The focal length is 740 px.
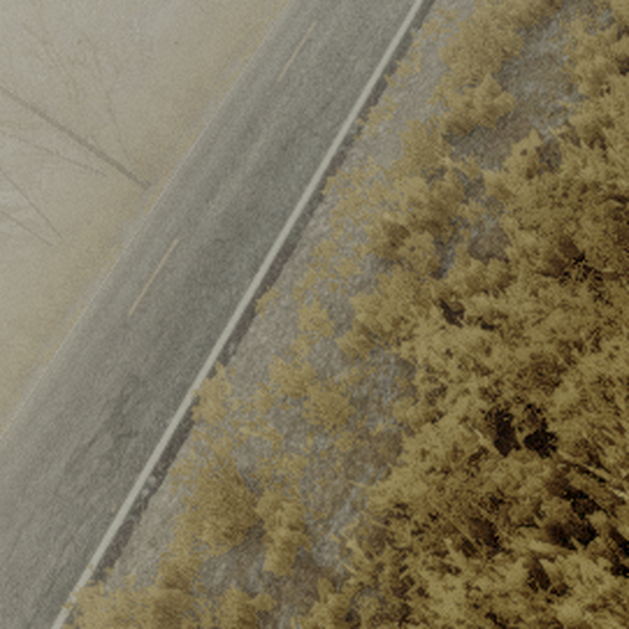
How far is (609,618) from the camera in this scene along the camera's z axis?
12.4 ft

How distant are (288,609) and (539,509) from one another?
2.08m

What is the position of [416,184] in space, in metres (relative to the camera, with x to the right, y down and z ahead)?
(0.89, -1.20, 6.63)

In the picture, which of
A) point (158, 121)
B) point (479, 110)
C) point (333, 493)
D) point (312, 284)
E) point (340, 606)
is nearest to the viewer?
point (340, 606)

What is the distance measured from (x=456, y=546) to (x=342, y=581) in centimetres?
112

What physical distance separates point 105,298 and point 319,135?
6043mm

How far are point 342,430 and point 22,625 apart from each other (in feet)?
15.6

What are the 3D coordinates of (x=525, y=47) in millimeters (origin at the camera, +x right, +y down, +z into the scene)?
(2141, -2758, 7455)

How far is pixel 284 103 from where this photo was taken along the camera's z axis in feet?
39.3

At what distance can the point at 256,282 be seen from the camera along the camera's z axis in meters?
9.02

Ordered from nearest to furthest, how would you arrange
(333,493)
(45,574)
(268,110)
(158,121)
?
(333,493) → (45,574) → (268,110) → (158,121)

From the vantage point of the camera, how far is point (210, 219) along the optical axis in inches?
453

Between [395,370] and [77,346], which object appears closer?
[395,370]

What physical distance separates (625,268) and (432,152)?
2.73m

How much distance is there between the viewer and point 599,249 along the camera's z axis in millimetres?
4863

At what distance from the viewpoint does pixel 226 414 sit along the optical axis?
802cm

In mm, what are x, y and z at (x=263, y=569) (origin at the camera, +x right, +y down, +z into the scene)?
(-409, 1786, 5826)

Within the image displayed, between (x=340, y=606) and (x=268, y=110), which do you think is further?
(x=268, y=110)

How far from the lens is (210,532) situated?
619 cm

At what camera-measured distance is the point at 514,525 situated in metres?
4.72

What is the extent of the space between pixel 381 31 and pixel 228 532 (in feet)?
24.2

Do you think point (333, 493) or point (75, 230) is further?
point (75, 230)

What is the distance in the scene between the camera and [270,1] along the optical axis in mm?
20051
